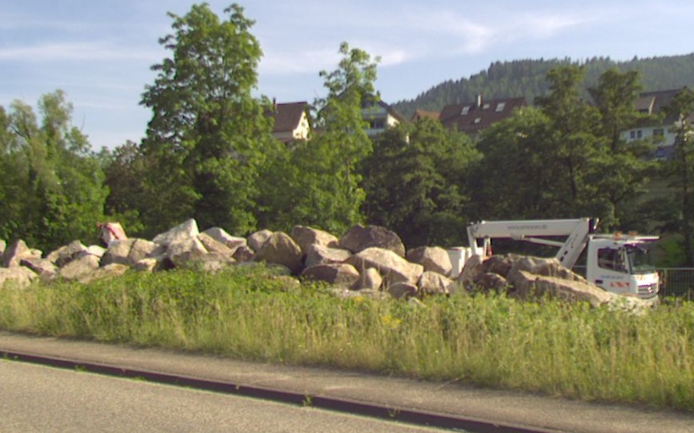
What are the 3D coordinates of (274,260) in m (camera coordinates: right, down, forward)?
(-1.38, 0.84, 16.29)

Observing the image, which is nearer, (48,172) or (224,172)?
(224,172)

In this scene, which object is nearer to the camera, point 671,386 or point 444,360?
point 671,386

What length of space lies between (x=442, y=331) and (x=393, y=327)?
1.90 ft

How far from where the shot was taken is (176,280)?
632 inches

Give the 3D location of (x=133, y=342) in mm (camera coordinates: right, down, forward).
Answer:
(-3065, 1775, 12151)

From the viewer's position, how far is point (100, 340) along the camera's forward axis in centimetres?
1259

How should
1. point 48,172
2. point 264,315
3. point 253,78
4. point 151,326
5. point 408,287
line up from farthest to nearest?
1. point 48,172
2. point 253,78
3. point 408,287
4. point 151,326
5. point 264,315

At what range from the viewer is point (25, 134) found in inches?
2004

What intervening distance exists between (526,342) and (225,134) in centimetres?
3607

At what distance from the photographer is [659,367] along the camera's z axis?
24.7 ft

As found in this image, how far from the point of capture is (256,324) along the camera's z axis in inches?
448

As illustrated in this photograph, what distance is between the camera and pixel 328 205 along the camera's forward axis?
39.7 m

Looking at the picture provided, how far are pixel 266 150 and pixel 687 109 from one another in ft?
156

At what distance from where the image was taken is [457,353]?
9.40 meters

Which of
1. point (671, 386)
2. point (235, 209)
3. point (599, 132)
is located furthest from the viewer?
point (599, 132)

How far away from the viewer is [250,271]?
53.5ft

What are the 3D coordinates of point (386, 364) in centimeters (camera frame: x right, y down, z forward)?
(44, 157, 918)

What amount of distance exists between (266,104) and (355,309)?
32.8 meters

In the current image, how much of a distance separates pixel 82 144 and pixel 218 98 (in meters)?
15.2

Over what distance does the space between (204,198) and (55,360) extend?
32338 millimetres

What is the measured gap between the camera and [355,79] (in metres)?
37.7

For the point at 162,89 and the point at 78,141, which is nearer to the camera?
the point at 162,89
